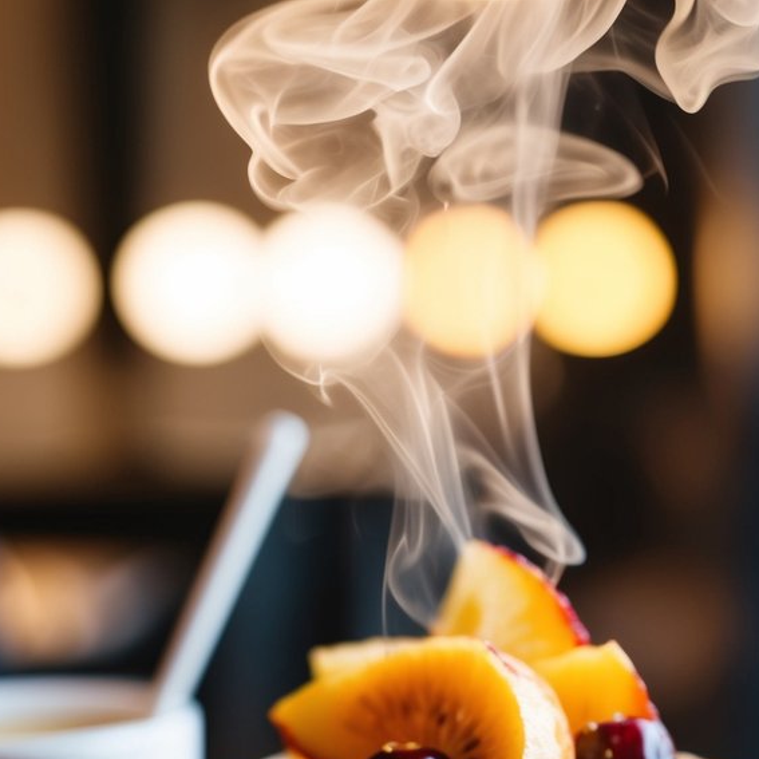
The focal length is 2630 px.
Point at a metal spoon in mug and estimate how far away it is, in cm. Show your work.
Pixel: (228, 554)
Endpoints: (159, 711), (293, 415)
Size in the image = √((293 - 159)² + (711 - 415)²) = 325 px
Real size ≈ 8.8 cm
Depth = focal length × real size / size in the image = 2630 × 8.8 / 325 = 71.2 cm
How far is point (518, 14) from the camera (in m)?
0.632
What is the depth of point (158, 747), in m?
0.695
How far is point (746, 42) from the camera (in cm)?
63.0
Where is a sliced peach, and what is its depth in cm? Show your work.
Pixel: (443, 718)
Endpoints: (283, 698), (573, 743)
Size in the image = √((573 - 283)² + (743 - 698)²) = 293 px
Real size ≈ 6.1 cm
Depth = focal length × real size / size in the image = 2630 × 6.1 / 293 = 54.8 cm
